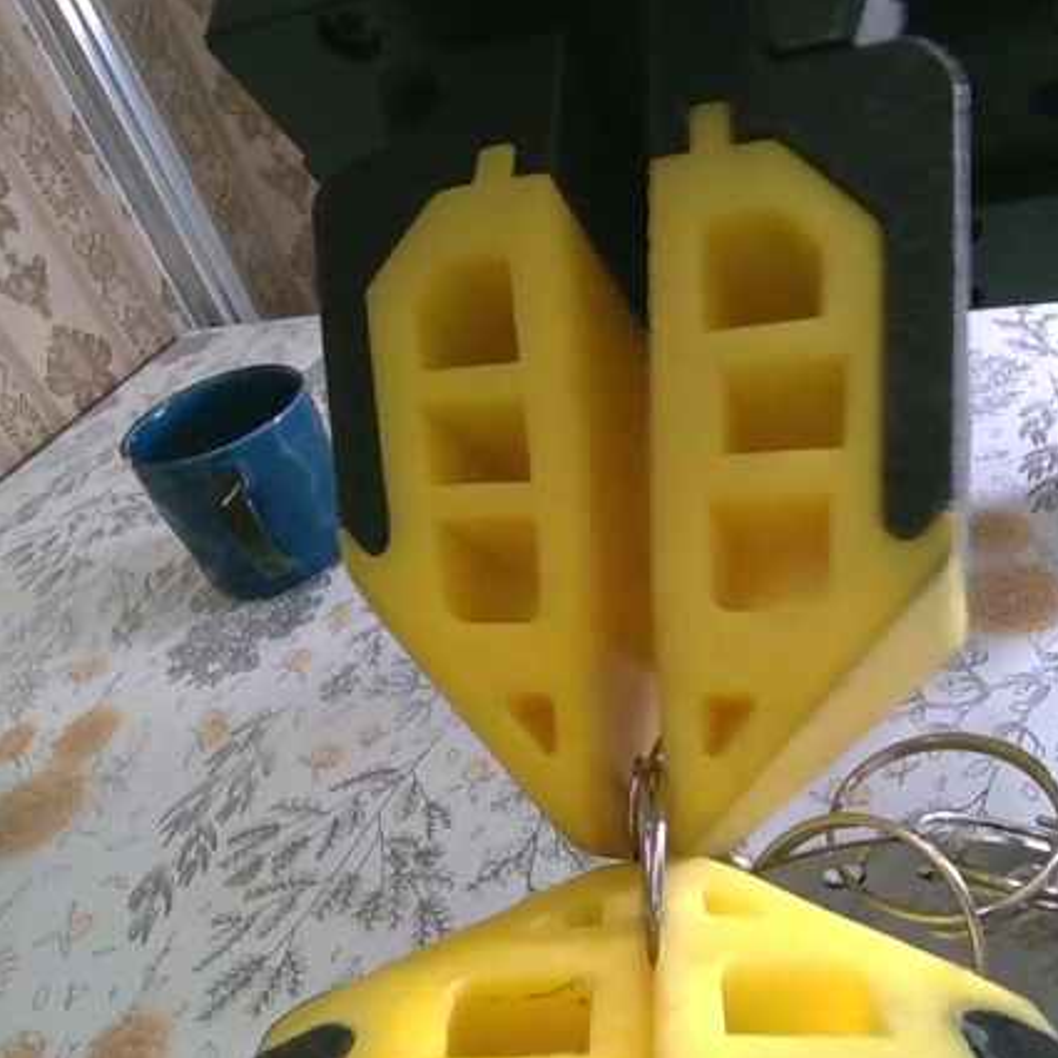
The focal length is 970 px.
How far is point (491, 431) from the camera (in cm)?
9.4
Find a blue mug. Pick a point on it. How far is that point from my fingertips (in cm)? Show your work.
Where the fingertips would meet: pixel (656, 909), depth ~ 9.4 cm
Blue mug: pixel (227, 454), depth ~ 42.1 cm
Ahead = object depth - fingertip depth = 42.1 - 9.4 = 32.7 cm
Right of the fingertips ~ -18.0 cm
Down from the fingertips ~ -7.8 cm
Distance = sqrt(ahead**2 + right**2 + down**2) = sqrt(32.7**2 + (-18.0)**2 + (-7.8)**2) = 38.1 cm
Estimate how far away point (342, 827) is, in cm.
35.0
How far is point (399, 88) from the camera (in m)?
0.10
